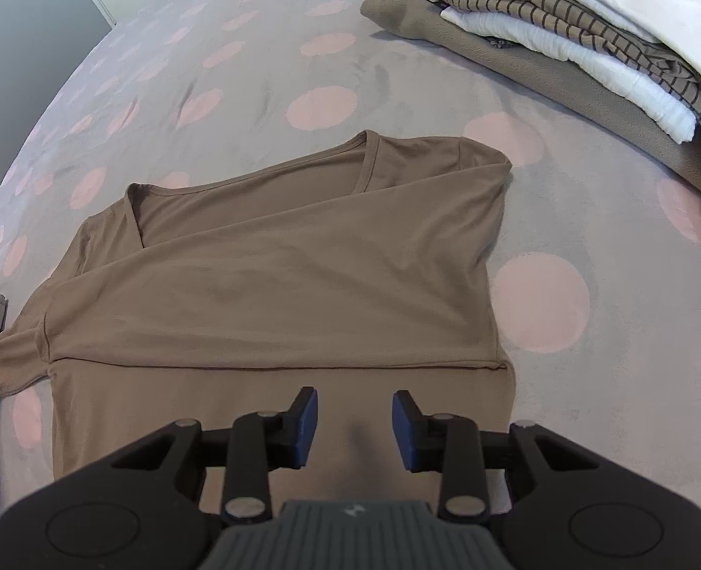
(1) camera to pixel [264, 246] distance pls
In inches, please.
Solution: 11.3
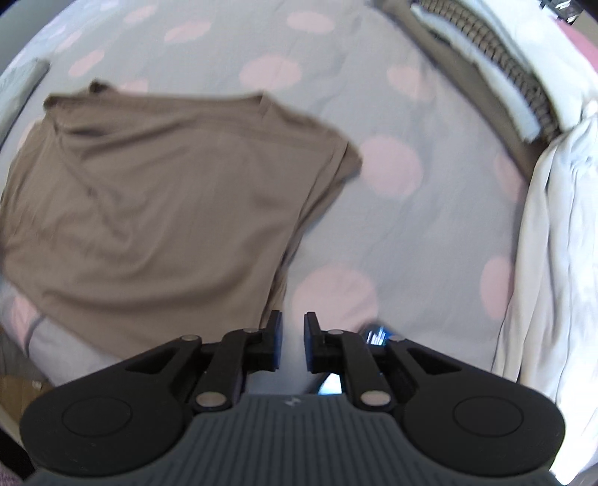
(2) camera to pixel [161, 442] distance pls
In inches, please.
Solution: 1.6
